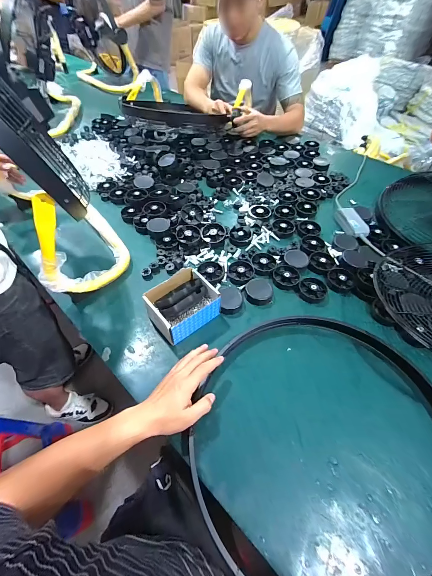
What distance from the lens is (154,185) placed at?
0.879 m

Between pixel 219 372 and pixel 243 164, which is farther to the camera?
pixel 243 164

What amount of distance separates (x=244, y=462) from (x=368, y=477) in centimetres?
19.5

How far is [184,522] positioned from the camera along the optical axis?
1.426 feet

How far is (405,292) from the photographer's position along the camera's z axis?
59.0 cm

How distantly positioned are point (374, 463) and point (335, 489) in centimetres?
8.0

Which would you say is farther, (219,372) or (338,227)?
(338,227)

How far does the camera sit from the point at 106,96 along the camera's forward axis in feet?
4.783

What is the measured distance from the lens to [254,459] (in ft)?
1.402

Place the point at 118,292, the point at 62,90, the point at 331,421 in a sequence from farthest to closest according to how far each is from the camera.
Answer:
the point at 62,90, the point at 118,292, the point at 331,421

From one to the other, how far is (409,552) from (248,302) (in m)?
0.455

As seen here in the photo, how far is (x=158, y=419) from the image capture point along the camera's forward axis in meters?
0.400

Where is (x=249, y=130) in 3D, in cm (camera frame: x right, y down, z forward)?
(12.9, -61.7, 101.9)

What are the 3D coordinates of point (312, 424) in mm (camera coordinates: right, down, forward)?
(170, 241, 462)

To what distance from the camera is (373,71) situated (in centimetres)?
179.3

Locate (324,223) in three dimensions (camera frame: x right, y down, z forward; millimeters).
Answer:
(335, -200, 803)

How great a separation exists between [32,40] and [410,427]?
1706 mm

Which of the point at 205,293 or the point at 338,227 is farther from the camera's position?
the point at 338,227

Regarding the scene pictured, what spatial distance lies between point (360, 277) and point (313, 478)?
17.19 inches

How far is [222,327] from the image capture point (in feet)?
1.901

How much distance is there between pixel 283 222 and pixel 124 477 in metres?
1.067

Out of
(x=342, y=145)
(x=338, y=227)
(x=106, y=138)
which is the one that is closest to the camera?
(x=338, y=227)

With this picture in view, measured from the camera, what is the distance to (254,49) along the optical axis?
1.096m
